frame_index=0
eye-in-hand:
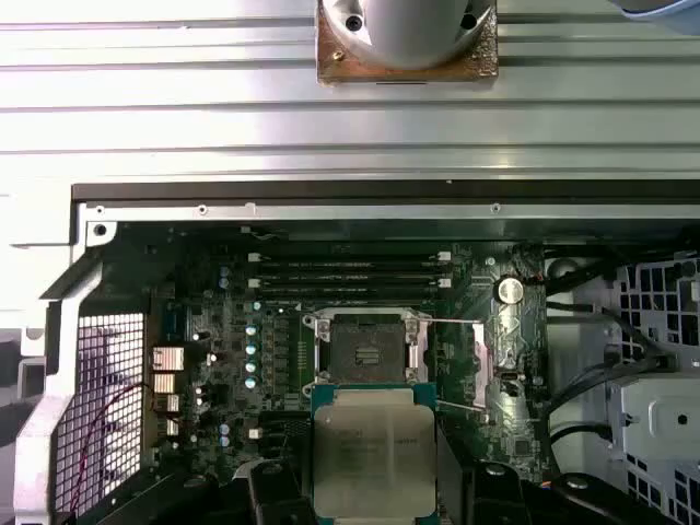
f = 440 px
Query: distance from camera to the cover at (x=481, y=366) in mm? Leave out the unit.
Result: 294
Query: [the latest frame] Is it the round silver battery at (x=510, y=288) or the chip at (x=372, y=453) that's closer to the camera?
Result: chip
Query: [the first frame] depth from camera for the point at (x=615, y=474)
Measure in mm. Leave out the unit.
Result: 347
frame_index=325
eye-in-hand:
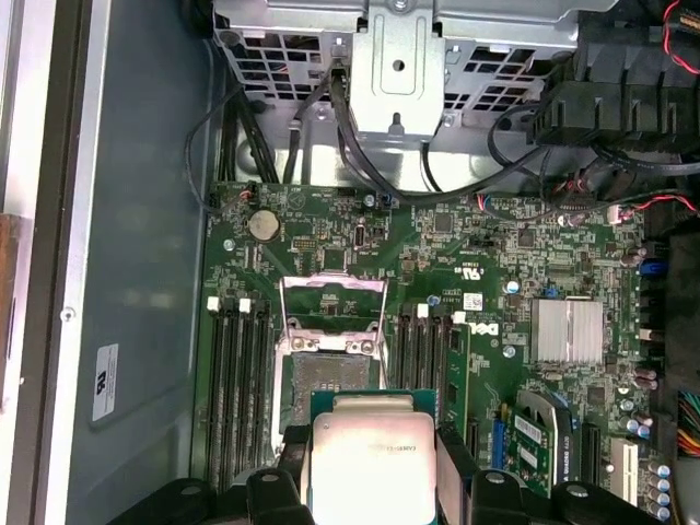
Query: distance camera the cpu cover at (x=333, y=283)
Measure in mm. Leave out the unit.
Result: 296
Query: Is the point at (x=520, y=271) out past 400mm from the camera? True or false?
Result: False.
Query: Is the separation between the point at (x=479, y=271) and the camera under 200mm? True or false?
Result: False.
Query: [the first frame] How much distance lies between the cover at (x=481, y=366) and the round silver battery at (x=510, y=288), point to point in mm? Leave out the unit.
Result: 80
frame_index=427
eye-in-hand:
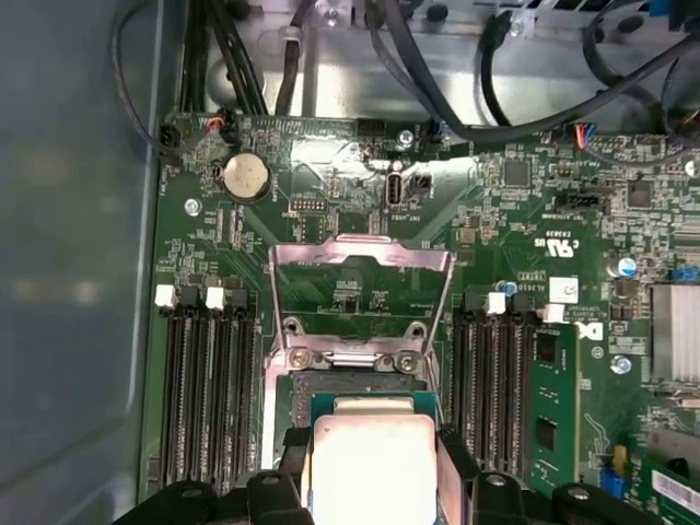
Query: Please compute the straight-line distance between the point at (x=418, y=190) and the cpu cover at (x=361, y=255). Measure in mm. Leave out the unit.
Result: 38
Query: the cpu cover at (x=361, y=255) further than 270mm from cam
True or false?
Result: False.
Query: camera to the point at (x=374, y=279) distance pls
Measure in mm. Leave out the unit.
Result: 194
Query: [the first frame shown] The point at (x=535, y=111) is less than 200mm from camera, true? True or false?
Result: False.
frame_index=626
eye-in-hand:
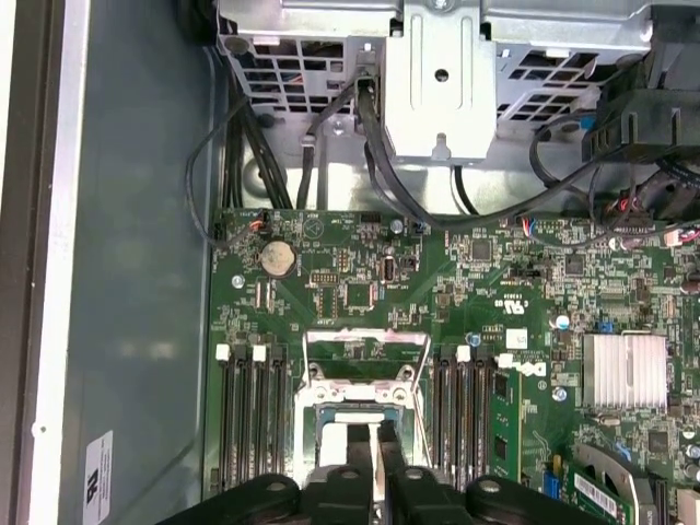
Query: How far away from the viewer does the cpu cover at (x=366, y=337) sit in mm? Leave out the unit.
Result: 258
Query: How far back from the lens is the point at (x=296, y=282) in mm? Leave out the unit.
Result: 260
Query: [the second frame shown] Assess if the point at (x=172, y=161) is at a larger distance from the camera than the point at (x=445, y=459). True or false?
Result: True.
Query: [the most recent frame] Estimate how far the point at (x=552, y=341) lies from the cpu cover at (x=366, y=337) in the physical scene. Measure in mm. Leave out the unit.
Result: 113
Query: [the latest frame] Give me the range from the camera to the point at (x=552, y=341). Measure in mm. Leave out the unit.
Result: 261
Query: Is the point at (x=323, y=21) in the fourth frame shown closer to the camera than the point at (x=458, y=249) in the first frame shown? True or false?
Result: True.
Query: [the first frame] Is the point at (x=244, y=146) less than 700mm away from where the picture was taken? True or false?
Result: True.
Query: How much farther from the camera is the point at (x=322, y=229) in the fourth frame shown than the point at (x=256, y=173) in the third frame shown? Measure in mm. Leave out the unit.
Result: 73
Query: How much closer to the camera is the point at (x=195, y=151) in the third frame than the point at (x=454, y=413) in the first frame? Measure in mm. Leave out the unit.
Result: 145
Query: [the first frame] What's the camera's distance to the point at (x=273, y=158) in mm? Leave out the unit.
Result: 377
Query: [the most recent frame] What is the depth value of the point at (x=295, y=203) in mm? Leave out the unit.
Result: 278
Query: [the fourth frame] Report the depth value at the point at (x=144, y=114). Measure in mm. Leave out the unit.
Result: 175
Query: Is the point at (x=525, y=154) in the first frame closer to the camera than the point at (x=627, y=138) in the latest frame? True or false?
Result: False.
